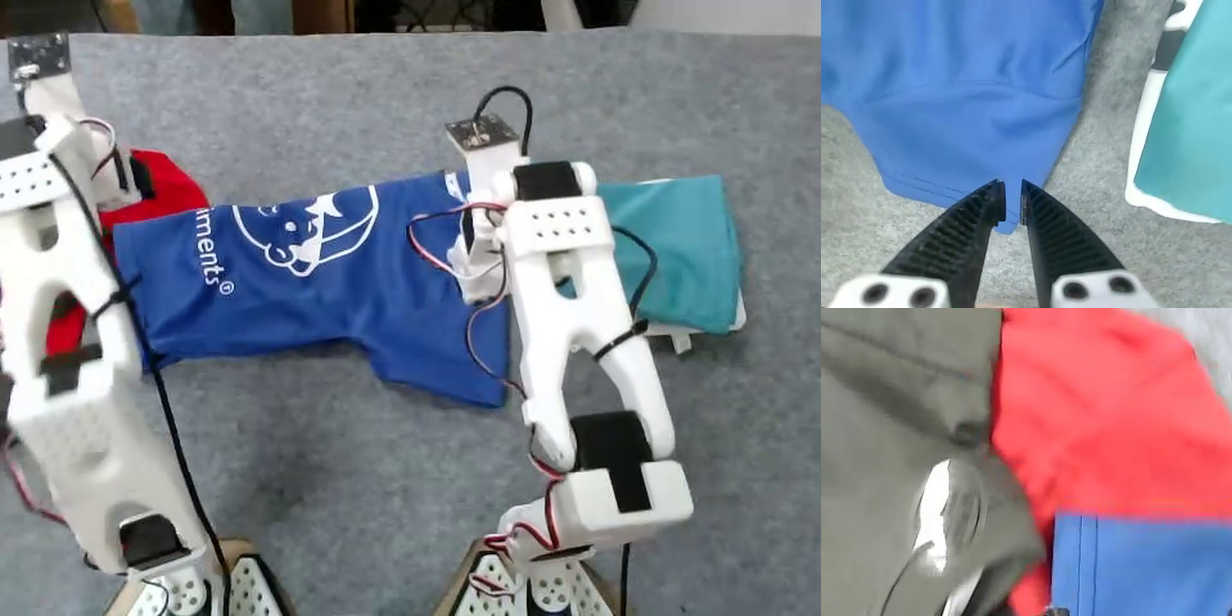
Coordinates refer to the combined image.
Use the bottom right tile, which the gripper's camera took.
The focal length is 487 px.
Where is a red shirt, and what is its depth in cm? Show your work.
Location: (1118, 417)
Edges: (992, 442), (1148, 320)
Size in the image = sqrt((1148 - 992)^2 + (442 - 320)^2) = 198 px
Actual size ≈ 8.1 cm
Depth = focal length * actual size / size in the image = 487 * 8.1 / 198 = 19.9 cm
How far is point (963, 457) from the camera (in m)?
0.186
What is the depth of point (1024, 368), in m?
0.202
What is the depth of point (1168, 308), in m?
0.200
